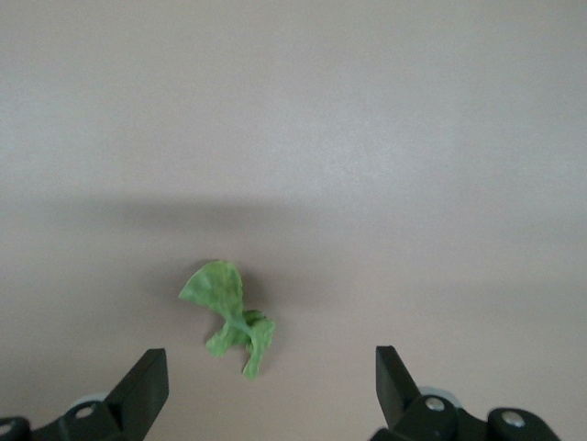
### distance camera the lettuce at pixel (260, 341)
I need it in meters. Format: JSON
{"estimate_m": 0.356}

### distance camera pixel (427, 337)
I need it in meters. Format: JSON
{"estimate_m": 0.377}

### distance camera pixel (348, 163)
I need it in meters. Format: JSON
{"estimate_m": 0.353}

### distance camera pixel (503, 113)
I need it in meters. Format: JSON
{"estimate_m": 0.352}

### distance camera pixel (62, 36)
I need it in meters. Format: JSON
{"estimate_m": 0.331}

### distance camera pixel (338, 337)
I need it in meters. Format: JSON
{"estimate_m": 0.374}

